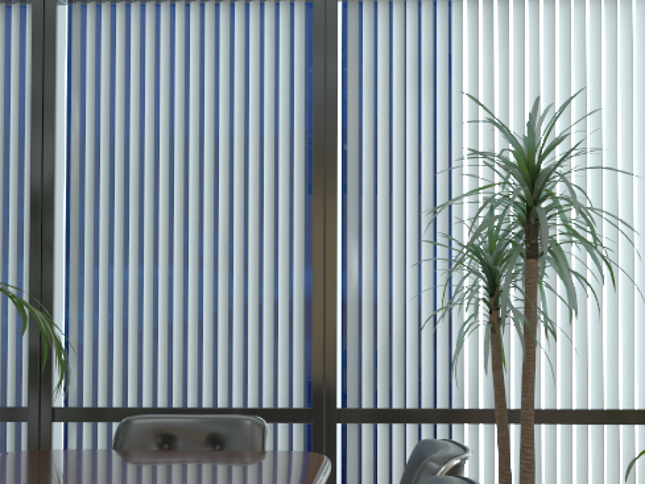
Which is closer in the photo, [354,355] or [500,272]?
[500,272]

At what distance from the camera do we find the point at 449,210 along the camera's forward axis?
6.23 meters

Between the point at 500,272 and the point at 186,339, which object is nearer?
the point at 500,272

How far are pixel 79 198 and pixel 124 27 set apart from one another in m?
0.96

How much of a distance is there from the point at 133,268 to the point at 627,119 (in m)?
2.76

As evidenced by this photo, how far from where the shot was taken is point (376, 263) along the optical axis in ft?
20.5

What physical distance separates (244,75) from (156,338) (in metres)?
1.50

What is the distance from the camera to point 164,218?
6377 mm

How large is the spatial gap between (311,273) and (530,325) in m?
1.54

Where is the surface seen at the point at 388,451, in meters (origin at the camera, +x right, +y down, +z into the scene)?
(0.35, 1.11, 6.13)

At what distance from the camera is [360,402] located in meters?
6.23

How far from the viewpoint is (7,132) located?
6568 millimetres

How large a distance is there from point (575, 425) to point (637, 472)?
409mm

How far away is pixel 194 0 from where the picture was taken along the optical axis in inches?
253

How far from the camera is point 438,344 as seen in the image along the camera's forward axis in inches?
243

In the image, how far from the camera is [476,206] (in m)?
6.15

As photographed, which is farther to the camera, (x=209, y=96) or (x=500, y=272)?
(x=209, y=96)

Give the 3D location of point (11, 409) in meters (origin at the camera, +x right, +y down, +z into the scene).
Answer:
(-1.65, 0.89, 6.34)

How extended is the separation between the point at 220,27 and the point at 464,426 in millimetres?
2532

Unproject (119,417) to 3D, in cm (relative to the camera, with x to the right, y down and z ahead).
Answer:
(-107, 93, 626)

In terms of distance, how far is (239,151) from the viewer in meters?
6.34
